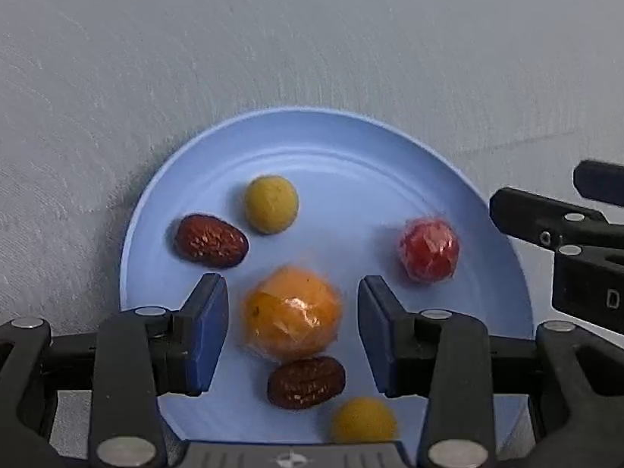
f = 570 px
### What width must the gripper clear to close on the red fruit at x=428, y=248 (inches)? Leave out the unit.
1.2

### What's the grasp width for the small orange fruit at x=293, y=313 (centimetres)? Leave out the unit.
3.9

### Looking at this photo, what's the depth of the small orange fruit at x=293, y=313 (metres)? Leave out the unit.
0.218

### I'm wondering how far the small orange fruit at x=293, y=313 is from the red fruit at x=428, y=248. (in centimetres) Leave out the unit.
8.0

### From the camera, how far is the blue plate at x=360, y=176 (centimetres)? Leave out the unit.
30.4

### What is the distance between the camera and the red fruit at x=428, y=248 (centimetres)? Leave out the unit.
26.3

